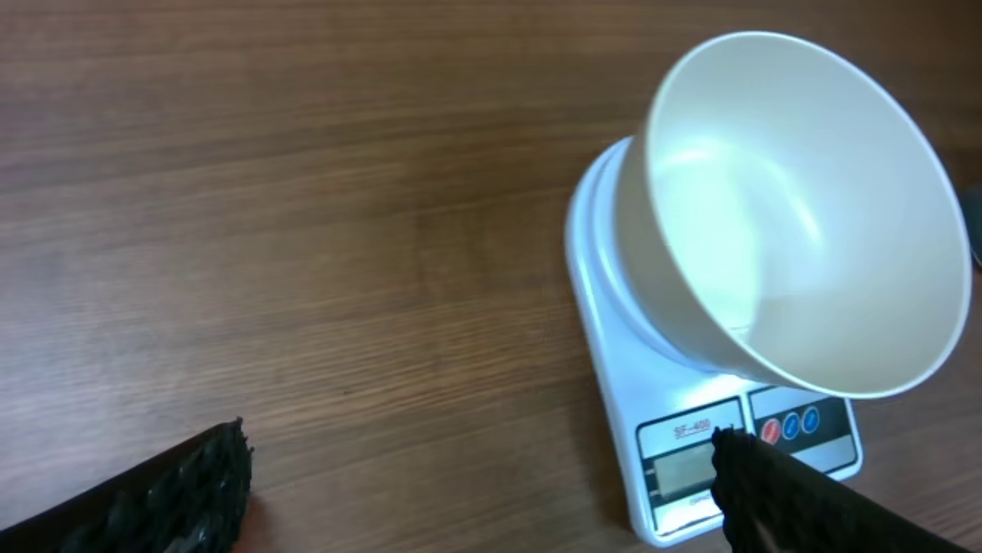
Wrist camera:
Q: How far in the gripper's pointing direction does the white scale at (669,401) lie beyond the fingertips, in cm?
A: Around 13.2 centimetres.
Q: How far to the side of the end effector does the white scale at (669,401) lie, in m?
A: Right by 0.093 metres.
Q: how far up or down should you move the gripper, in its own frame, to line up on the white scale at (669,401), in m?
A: Down by 0.098 metres.
